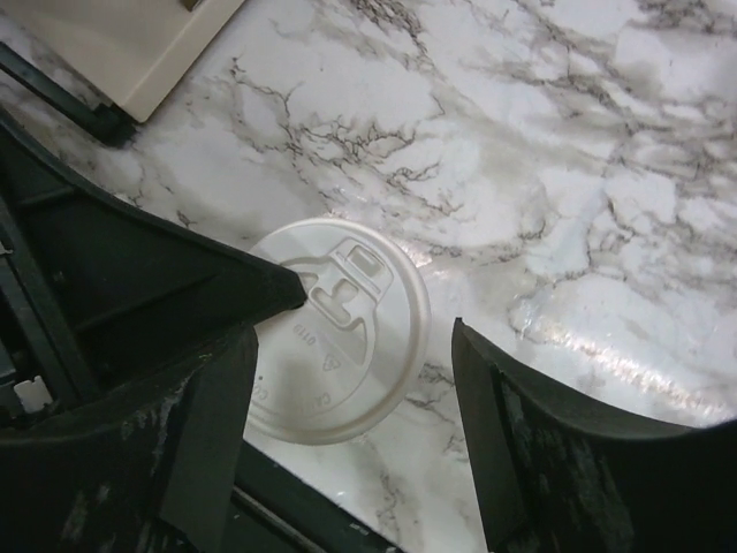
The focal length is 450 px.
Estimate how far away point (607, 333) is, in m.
0.267
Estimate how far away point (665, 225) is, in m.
0.271
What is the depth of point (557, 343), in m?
0.270
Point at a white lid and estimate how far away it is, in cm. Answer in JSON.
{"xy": [341, 357], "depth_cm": 16.8}
